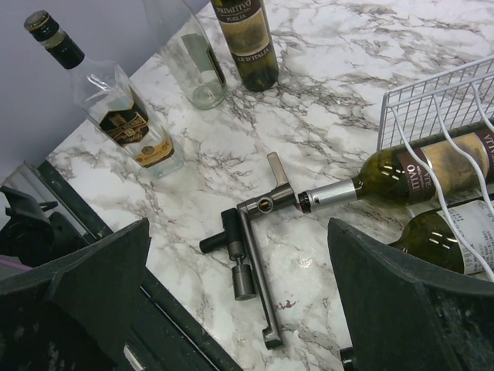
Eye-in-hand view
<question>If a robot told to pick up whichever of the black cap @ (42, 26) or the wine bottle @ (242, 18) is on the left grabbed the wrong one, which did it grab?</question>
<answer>the wine bottle</answer>
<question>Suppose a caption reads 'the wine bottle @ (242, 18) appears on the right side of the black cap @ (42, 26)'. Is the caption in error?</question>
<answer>no</answer>
